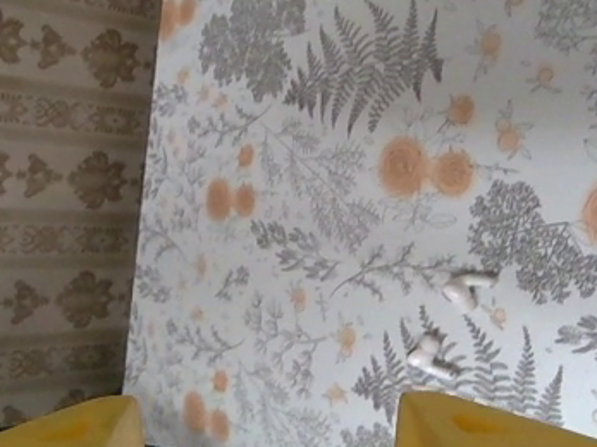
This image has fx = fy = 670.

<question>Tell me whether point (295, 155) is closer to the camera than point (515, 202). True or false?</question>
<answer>false</answer>
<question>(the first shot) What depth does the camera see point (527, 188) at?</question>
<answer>approximately 39.1 centimeters</answer>
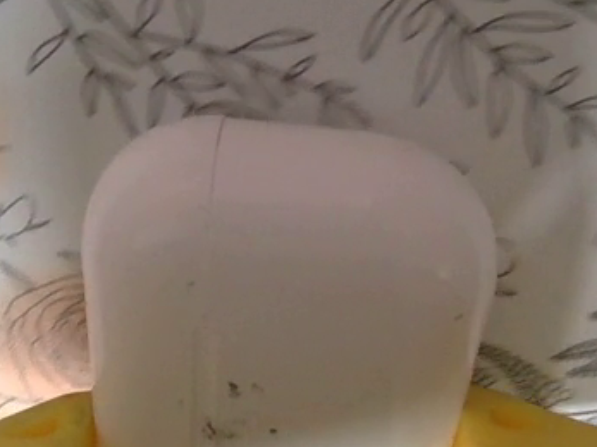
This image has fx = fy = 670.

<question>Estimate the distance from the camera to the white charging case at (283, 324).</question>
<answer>approximately 7.1 centimeters</answer>
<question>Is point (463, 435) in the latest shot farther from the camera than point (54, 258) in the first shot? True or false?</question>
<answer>false</answer>
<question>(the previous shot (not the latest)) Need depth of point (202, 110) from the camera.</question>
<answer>approximately 64.3 centimeters</answer>
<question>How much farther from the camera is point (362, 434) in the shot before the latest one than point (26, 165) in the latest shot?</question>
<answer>40.2 centimeters</answer>
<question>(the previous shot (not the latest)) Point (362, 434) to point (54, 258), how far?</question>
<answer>approximately 43.2 centimeters</answer>
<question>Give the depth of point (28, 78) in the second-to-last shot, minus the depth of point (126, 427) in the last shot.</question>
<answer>61.8 centimeters</answer>
